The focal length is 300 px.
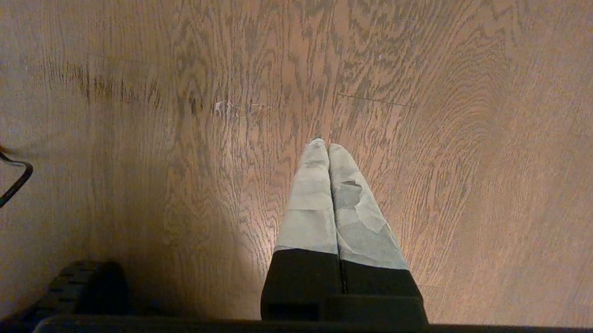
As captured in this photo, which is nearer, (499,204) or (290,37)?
(290,37)

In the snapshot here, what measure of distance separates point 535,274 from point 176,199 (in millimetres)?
697

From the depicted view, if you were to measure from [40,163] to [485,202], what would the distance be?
0.79 meters

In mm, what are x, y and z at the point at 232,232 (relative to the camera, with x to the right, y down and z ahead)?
(-119, 117, 543)

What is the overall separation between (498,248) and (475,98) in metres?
0.29

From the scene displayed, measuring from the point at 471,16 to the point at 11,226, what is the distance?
862 millimetres

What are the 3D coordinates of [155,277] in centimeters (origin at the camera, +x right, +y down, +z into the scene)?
(-27.3, 20.8, 56.7)

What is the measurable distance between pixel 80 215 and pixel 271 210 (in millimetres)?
344

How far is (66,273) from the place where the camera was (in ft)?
1.54

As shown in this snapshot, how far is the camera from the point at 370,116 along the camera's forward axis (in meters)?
0.49

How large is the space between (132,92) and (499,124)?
0.61m

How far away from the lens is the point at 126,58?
18.13 inches

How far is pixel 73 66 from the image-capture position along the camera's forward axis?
462mm

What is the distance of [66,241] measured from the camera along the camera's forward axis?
1.788ft

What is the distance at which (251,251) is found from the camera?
0.55 m

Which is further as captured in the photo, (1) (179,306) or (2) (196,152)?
(1) (179,306)

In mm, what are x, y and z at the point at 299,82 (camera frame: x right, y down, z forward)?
(1, -138, 474)

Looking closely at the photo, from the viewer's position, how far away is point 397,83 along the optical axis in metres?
0.48

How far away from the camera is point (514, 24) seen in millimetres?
456

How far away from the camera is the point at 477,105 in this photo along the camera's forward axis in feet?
1.60

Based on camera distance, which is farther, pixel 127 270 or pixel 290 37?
pixel 127 270
